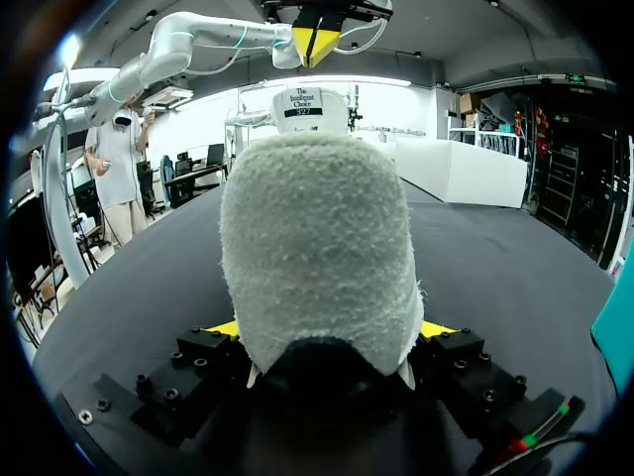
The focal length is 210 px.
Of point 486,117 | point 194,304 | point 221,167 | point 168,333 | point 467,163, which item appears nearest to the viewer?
point 168,333

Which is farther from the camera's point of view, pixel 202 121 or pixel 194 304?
pixel 202 121

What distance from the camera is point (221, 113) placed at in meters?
3.682

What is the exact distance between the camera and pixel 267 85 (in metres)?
3.471

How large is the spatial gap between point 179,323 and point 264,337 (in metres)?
0.127

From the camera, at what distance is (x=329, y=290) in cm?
5.7

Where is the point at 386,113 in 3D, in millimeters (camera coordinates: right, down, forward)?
(1171, -2776, 3700)

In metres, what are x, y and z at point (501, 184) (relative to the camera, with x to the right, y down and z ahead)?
(0.435, -0.151, 0.385)

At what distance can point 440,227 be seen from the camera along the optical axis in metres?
0.290

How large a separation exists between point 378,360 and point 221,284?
16.9cm

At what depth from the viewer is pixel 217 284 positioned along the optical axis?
178 mm

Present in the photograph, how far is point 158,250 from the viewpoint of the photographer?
0.241 meters

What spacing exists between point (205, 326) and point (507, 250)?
1.206 feet

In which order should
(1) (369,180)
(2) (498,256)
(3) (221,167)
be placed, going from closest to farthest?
1. (1) (369,180)
2. (2) (498,256)
3. (3) (221,167)

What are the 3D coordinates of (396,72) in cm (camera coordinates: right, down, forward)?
(146.3, -385.4, 334.4)

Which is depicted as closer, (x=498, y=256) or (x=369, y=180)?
(x=369, y=180)

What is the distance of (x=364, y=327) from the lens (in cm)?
6.0

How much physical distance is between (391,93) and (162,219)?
4.827 meters

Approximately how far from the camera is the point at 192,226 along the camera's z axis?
0.320 m

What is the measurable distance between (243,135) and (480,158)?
2.143 meters

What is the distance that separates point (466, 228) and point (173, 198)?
323.7cm

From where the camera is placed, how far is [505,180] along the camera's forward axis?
380 mm

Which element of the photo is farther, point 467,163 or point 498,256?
point 467,163
